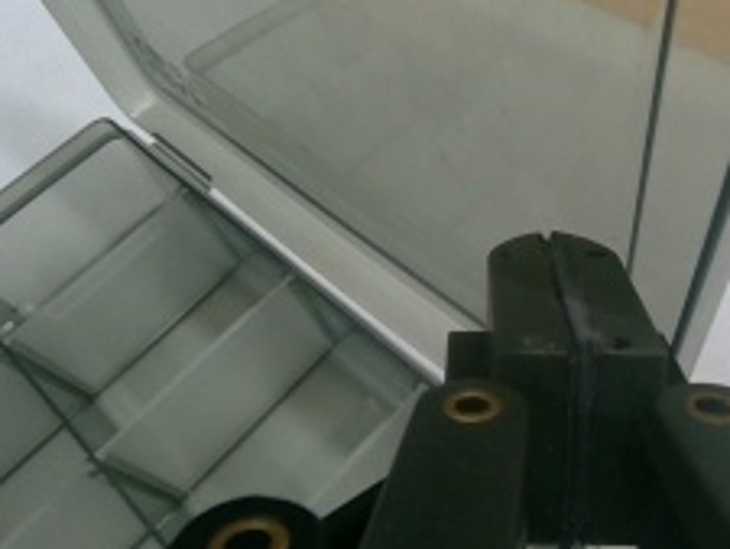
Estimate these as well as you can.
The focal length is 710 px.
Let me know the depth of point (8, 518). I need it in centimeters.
Approximately 22.2cm.
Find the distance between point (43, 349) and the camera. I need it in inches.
Maybe 8.3in.
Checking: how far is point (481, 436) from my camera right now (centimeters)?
6.8cm, roughly.
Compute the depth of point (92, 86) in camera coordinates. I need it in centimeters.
That's 32.2cm.
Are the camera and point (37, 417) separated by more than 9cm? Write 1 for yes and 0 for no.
1
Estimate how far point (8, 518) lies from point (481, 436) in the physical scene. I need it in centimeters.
Just about 19.8cm.
